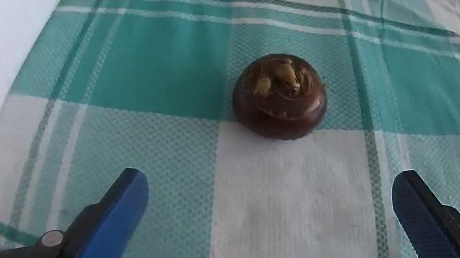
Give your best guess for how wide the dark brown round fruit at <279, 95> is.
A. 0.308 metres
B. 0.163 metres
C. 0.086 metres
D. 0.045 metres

D.

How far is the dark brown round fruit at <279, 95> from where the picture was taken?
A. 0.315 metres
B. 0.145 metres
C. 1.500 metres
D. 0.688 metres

B.

